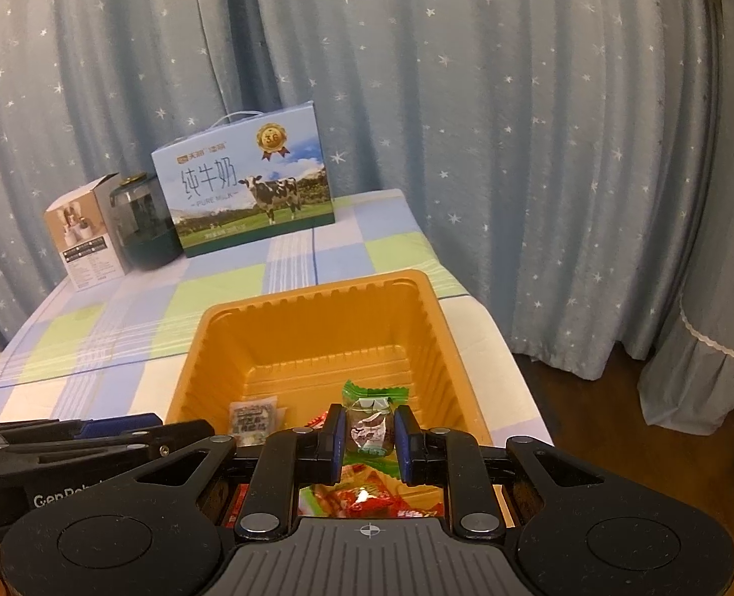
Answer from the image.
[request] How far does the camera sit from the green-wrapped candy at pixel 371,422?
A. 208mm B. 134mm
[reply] B.
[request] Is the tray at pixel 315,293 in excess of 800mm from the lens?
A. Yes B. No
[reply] B.
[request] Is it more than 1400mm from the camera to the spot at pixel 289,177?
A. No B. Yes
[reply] A.
